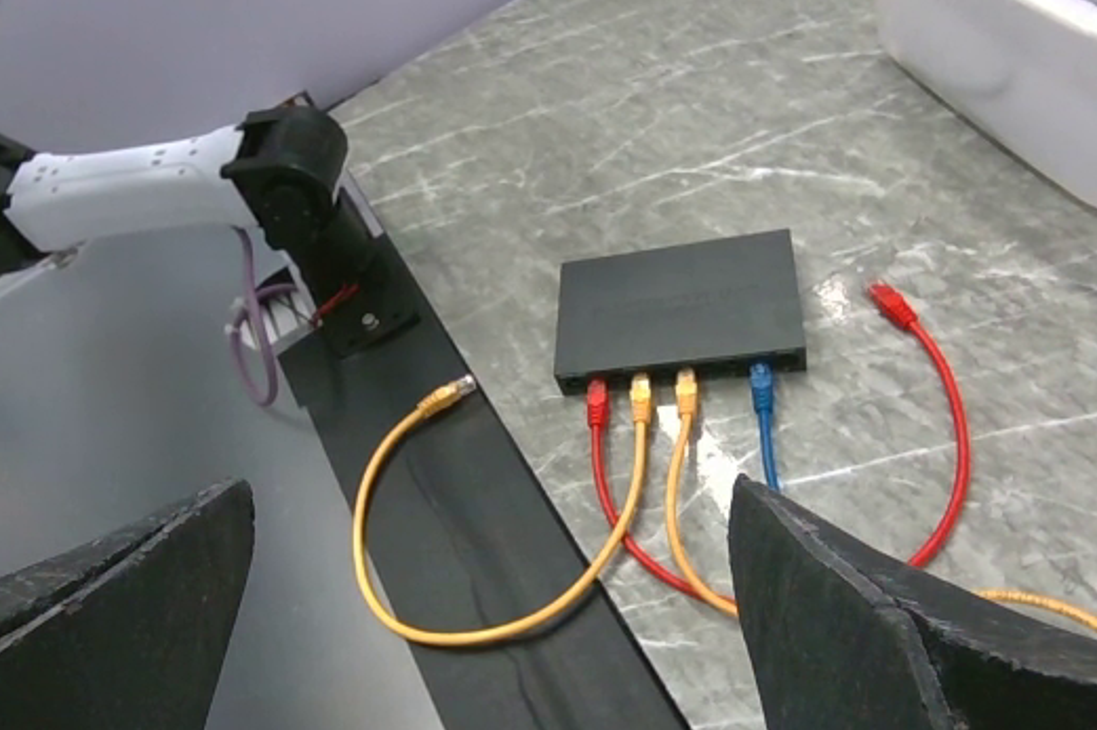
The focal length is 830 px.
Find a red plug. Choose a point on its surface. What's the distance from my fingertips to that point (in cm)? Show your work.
Where the fingertips would meet: at (484, 495), depth ~ 14.9 cm
Red plug: at (889, 301), depth ~ 51.4 cm
Ahead = object depth - fingertip depth = 51.4 - 14.9 = 36.5 cm
Right of the fingertips ~ 23.9 cm
Down from the fingertips ~ -7.5 cm
Distance = sqrt(ahead**2 + right**2 + down**2) = sqrt(36.5**2 + 23.9**2 + (-7.5)**2) = 44.3 cm
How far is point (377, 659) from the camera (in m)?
0.50
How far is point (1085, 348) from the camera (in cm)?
46.9
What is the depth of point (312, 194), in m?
0.59
